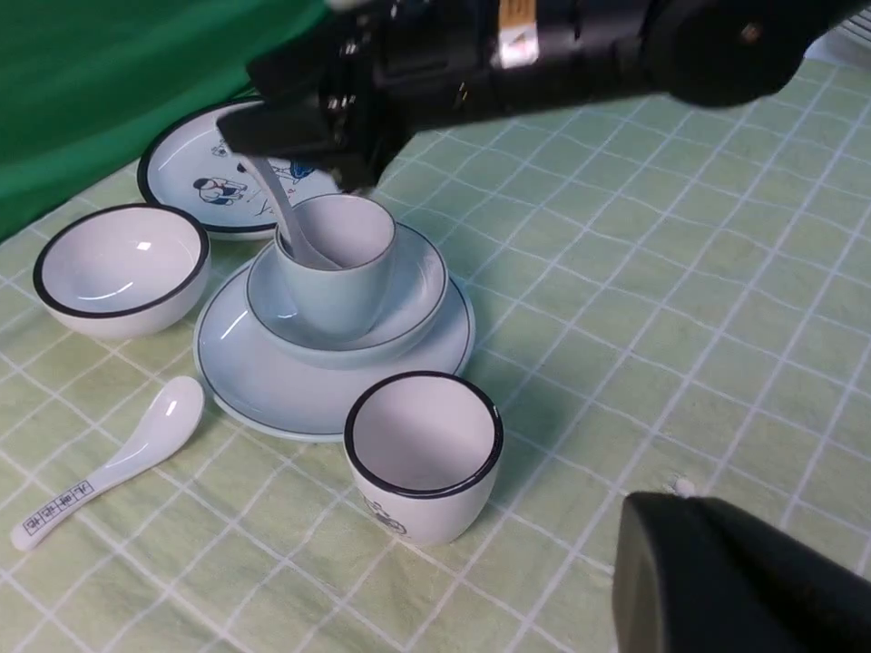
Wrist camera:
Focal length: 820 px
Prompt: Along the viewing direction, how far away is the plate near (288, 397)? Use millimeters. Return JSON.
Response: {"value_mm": 503}

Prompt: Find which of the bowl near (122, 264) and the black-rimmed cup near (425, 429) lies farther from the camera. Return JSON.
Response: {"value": "bowl"}

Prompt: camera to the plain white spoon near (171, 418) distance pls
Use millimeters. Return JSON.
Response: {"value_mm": 488}

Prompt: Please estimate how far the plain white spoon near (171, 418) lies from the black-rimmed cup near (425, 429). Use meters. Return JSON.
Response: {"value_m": 0.158}

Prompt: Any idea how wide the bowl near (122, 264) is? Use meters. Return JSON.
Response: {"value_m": 0.115}

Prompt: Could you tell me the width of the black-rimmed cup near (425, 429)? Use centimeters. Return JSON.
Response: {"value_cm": 7.4}

